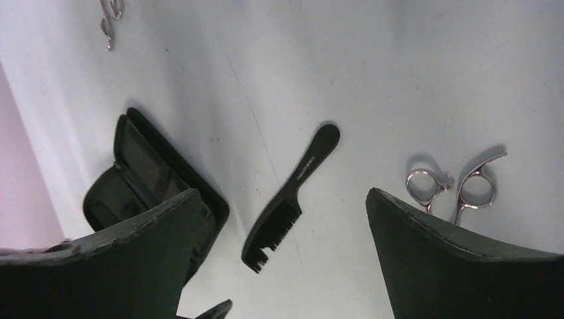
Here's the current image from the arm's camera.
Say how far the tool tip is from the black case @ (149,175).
roughly 31.7 cm
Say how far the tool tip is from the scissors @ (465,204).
roughly 14.0 cm
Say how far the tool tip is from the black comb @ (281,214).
roughly 15.7 cm
